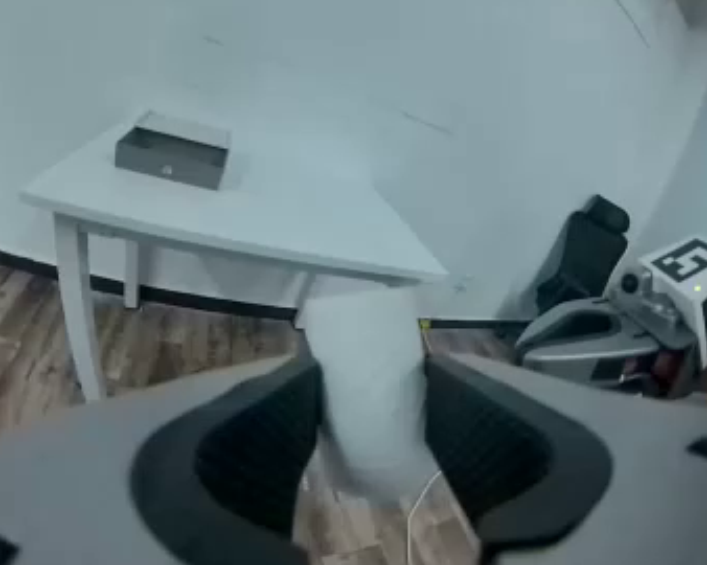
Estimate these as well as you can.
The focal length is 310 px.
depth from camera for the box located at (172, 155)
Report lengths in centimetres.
54.0
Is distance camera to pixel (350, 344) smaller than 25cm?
Yes
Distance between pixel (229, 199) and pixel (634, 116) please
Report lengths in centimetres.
213.7
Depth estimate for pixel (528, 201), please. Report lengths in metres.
1.415
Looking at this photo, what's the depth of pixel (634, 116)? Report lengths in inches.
49.7
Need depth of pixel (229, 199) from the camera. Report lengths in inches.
24.2
